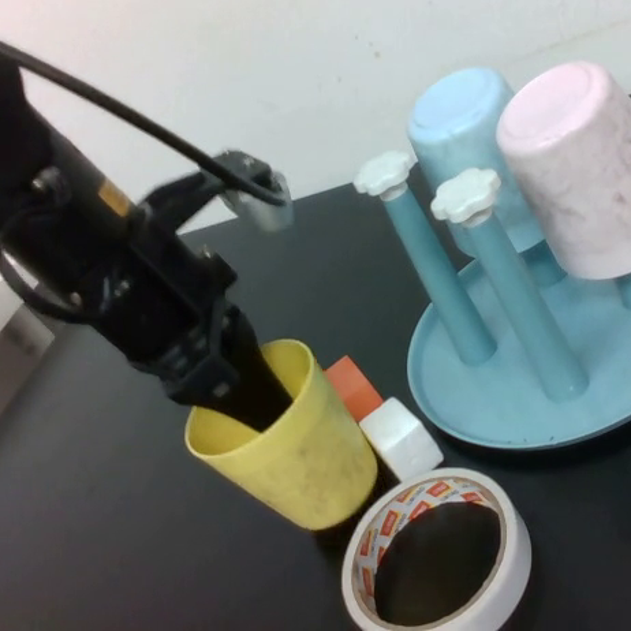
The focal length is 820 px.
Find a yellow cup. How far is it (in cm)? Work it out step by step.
Position in the image: (309, 466)
Opposite edges: (243, 487), (341, 401)
Apparent size = √((341 - 243)² + (487 - 401)²) = 130 px
True size ≈ 6.0 cm
Distance = focal length · true size / apparent size = 820 · 6.0 / 130 = 37.8 cm
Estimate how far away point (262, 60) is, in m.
0.647
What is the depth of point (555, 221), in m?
0.364
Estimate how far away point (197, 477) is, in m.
0.508
